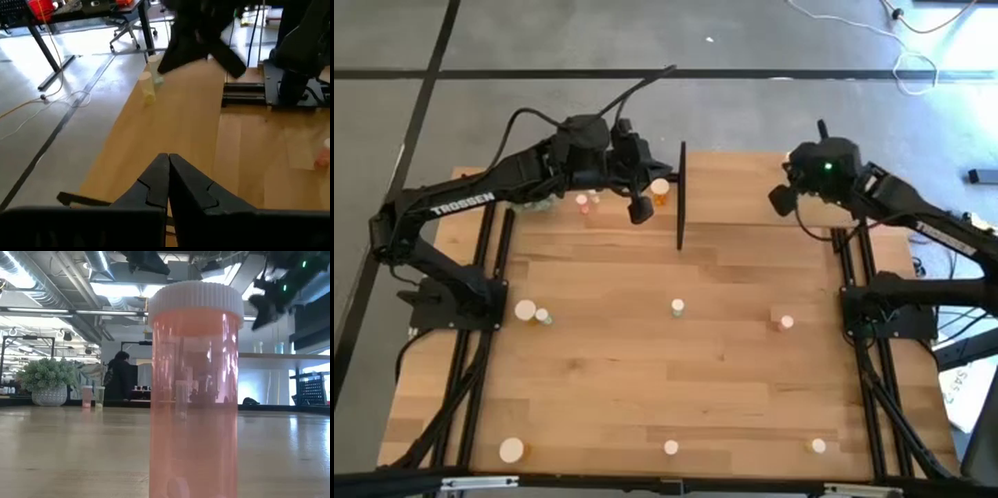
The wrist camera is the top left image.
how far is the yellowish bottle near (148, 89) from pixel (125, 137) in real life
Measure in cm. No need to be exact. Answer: I'd say 12 cm.
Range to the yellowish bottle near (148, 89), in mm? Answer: Estimated at 470 mm.
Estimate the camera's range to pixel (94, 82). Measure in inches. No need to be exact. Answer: Maybe 105 in.
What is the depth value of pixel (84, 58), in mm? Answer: Looks like 3223 mm.
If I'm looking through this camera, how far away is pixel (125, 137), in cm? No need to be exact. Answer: 41 cm or so.
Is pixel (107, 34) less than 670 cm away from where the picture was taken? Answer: Yes
